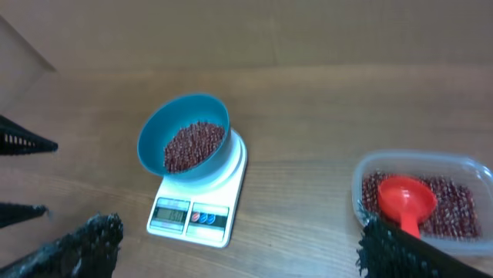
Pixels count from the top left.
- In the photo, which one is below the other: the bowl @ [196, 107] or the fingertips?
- the fingertips
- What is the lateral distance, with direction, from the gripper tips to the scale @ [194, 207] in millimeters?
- 87 mm to the left
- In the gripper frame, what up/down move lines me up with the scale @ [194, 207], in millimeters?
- 214 mm down
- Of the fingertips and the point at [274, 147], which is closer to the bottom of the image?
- the fingertips
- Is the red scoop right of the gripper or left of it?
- right
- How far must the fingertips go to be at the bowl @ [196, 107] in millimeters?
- about 412 mm
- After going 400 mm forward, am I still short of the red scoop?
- no
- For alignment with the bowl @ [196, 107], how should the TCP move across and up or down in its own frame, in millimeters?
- 96 mm to the left / 77 mm down
